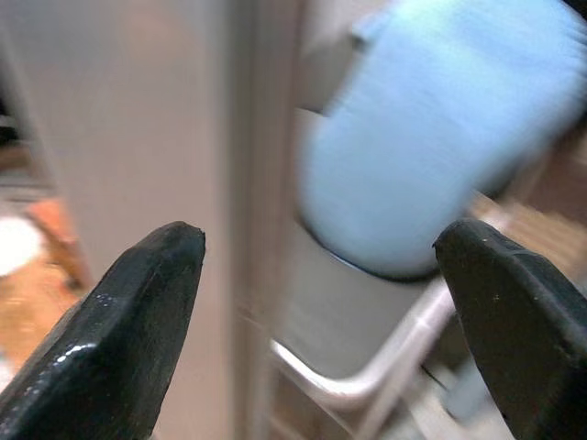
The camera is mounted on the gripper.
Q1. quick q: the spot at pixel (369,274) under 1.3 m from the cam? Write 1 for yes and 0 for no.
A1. 1

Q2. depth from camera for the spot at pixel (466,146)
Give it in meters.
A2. ~0.468 m

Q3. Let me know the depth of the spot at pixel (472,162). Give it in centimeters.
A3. ~46.7 cm

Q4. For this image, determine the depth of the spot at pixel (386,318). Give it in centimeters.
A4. ~53.0 cm

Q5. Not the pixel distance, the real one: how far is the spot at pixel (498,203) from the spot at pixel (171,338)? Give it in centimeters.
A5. ~52.1 cm

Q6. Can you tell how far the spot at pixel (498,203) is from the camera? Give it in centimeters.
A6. ~50.2 cm

